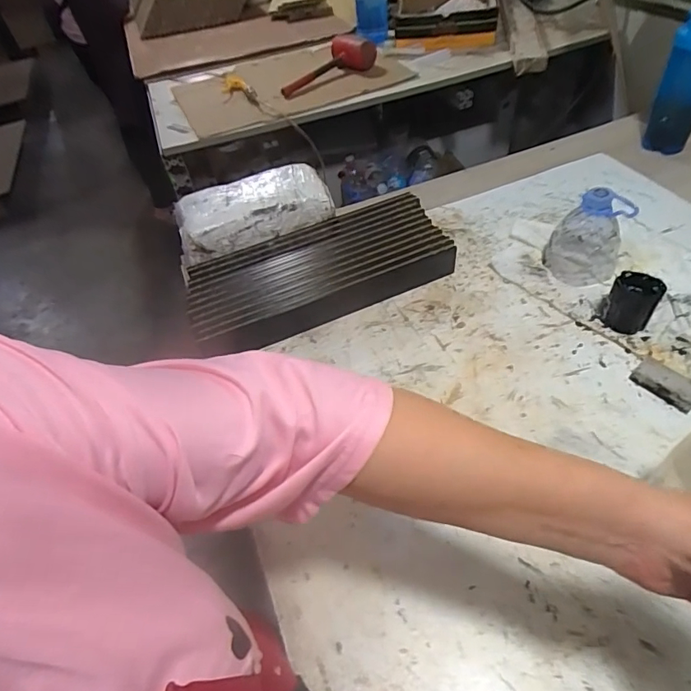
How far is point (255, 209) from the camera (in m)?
0.740
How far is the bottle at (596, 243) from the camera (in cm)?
67.1
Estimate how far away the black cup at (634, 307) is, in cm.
61.8
